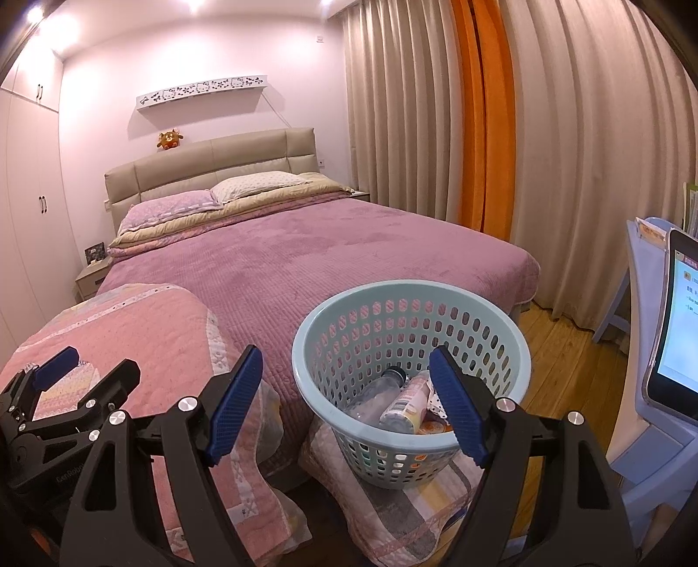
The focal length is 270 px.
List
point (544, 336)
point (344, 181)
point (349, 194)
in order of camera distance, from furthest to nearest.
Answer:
point (344, 181) → point (349, 194) → point (544, 336)

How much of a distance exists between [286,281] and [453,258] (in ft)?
1.858

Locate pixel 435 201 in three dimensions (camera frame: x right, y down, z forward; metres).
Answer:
(0.659, -0.614, 1.904)

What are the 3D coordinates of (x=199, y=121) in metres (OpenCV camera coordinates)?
(-1.260, -1.371, 1.718)

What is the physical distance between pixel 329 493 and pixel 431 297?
1.463ft

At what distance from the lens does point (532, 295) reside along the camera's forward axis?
1.037 m

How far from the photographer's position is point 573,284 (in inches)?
46.05

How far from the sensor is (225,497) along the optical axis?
0.462 feet

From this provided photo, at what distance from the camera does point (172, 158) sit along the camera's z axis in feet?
5.260

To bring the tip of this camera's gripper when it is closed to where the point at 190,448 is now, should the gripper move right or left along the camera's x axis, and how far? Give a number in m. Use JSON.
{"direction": "left", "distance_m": 0.046}

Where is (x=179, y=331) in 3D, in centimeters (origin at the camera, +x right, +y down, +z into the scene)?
(-21.0, 6.1, 28.4)

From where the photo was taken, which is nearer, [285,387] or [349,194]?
[285,387]

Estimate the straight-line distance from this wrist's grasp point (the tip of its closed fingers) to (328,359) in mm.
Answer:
225

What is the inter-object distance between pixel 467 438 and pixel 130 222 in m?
1.895

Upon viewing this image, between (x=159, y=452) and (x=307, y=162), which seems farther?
(x=307, y=162)

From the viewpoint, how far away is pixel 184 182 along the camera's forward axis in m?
1.708

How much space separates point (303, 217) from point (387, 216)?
0.478 metres

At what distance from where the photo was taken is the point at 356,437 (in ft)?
0.620

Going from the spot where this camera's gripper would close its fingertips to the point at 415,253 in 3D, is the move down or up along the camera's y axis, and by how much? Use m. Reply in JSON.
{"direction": "up", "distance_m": 0.143}

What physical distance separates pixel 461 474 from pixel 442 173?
71.61 inches

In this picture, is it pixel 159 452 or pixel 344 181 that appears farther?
pixel 344 181

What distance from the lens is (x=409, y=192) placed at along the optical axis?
206.0 centimetres

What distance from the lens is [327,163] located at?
2508 mm

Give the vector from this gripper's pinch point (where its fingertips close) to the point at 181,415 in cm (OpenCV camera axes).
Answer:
(-5.6, 0.7, -6.1)

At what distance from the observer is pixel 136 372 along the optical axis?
0.389ft

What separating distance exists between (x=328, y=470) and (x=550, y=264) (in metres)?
1.571

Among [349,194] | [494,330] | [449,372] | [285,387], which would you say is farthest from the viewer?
[349,194]
